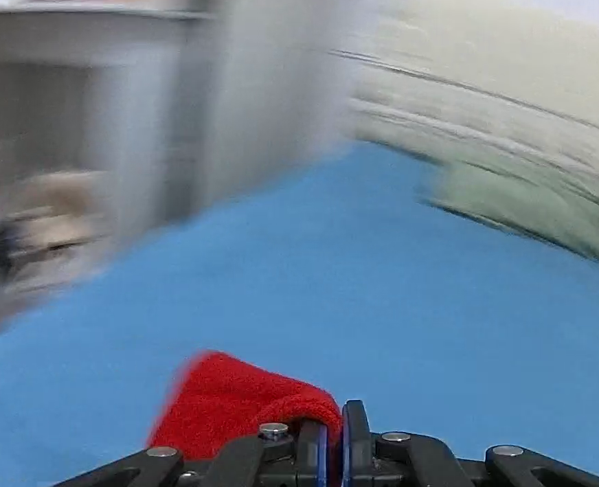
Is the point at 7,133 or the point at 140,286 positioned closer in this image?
the point at 140,286

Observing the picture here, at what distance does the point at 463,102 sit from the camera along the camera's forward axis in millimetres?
1398

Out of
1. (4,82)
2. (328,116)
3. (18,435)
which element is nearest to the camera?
(18,435)

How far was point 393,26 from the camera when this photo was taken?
4.751ft

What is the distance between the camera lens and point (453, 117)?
1413mm

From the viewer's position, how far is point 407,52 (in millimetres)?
1443

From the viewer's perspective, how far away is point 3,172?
846 millimetres

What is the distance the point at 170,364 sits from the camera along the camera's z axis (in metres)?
0.422

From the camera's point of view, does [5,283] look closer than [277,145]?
Yes

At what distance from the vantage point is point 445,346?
54.8 centimetres

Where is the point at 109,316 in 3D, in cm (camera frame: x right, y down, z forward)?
(-17.9, 6.5, 45.5)

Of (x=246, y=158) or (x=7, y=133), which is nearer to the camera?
(x=7, y=133)

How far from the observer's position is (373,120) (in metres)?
1.514

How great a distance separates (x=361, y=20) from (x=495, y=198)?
80.0 cm

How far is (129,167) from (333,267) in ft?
1.312

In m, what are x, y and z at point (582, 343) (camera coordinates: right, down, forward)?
(0.385, 0.130, 0.613)

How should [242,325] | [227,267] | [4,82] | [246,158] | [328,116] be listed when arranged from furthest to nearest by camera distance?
[328,116]
[246,158]
[4,82]
[227,267]
[242,325]

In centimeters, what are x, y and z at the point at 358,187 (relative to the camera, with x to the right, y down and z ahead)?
(11.8, -11.5, 103.0)

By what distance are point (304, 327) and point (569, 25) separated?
50.58 inches

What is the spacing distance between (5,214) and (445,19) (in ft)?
4.159

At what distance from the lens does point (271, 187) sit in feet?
2.972

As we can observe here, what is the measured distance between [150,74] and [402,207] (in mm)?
538

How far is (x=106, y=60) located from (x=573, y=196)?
0.977m
